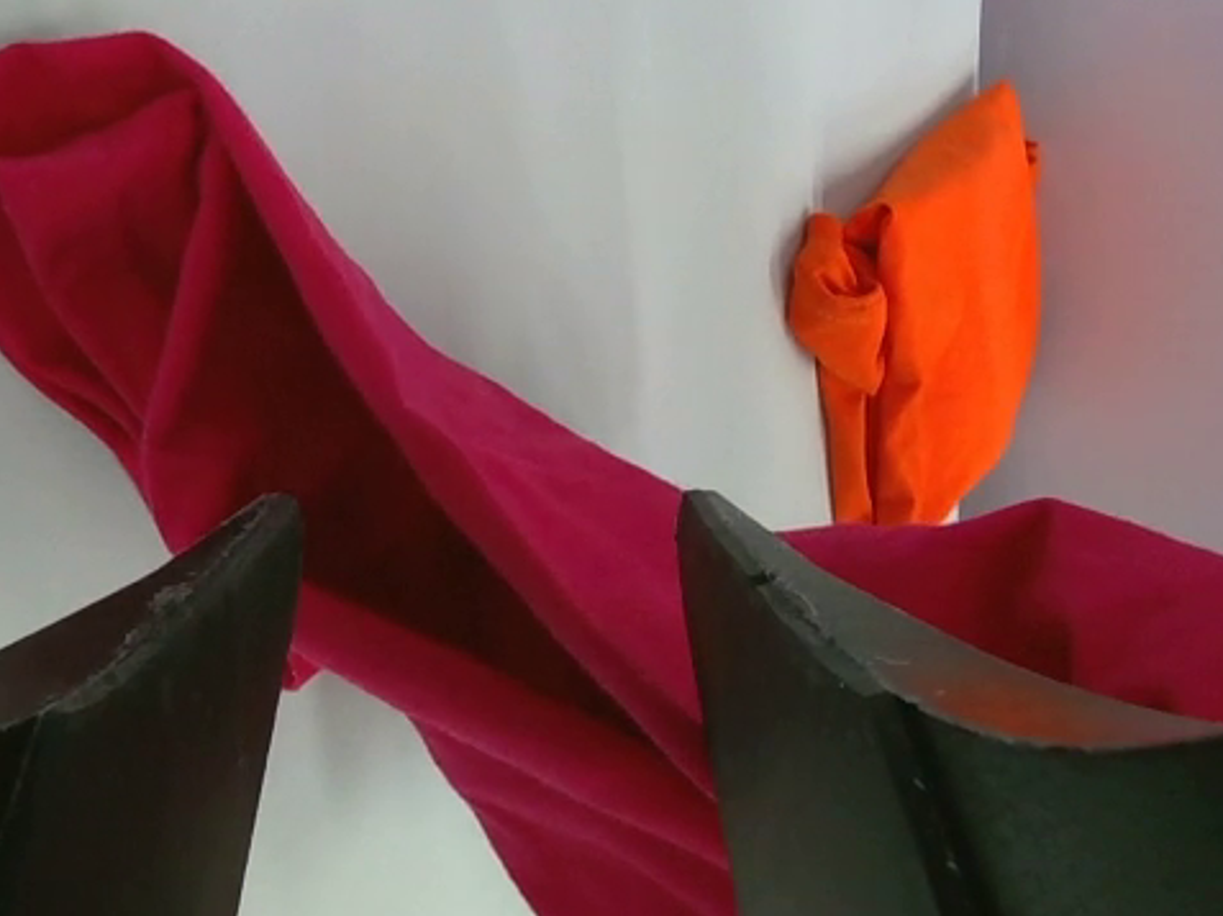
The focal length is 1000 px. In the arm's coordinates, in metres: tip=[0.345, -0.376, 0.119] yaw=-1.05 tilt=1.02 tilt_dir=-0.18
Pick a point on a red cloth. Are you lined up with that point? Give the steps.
Red cloth: pixel (85, 183)
Where the gripper would land if lowered straight down: (220, 441)
Error right in the image ≈ -0.015 m
Error up in the image ≈ 0.051 m
Image right, in the arm's axes = (cos(yaw), sin(yaw)) = (cos(-1.05), sin(-1.05)) = (0.498, -0.867)
Image up, in the arm's axes = (-sin(yaw), cos(yaw)) = (0.867, 0.498)
Move = error right · image right + error up · image up = -0.015 · (0.498, -0.867) + 0.051 · (0.867, 0.498) = (0.037, 0.038) m
Target = tip + move = (0.345, -0.376) + (0.037, 0.038) = (0.382, -0.338) m
Length of the move = √(0.037² + 0.038²) = 0.053 m
Lined up (within 0.02 m)? 0.053 ≥ 0.02, so no
